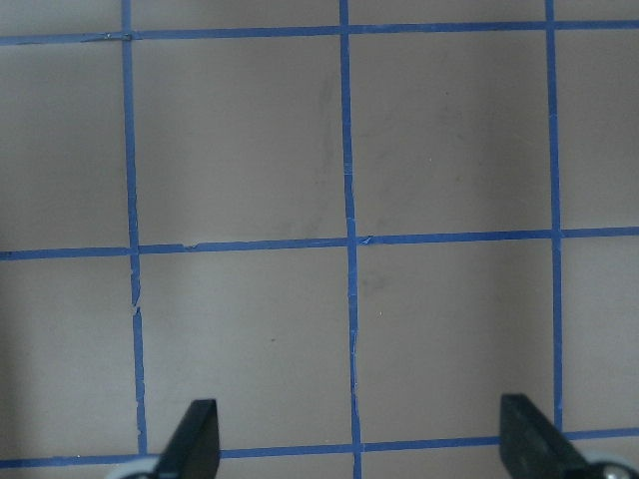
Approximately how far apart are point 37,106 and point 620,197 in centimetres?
66.2

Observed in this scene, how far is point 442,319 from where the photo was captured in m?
0.530

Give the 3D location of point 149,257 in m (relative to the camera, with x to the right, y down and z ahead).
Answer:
(-0.191, 0.019, 0.516)

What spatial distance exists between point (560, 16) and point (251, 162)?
0.385 m

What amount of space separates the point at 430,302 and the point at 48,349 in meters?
0.432

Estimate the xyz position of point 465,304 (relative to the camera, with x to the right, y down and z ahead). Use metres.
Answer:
(0.165, 0.073, 0.530)

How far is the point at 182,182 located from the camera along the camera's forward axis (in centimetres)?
51.4

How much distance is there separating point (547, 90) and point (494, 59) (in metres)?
0.070

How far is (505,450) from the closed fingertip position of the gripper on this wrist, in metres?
0.049

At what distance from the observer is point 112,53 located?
50.6 cm

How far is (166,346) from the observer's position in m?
0.521

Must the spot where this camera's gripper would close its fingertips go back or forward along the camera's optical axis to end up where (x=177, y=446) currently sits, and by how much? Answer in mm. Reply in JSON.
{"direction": "back", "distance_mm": 44}

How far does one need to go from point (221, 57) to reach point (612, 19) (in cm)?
44.3

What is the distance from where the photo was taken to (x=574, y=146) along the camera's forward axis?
0.526 meters

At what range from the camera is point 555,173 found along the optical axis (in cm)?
52.7

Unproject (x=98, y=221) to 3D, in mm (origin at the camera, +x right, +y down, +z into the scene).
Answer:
(-246, -22, 512)

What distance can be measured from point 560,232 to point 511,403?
1.484 ft

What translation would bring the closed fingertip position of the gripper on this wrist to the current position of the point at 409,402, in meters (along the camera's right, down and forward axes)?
(0.090, 0.128, 0.372)

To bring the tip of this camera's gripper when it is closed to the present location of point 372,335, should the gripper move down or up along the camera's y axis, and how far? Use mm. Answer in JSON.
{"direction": "down", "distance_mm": 50}

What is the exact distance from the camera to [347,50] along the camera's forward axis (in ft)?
1.687

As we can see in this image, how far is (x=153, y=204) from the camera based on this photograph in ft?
1.686

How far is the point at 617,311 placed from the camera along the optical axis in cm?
53.5
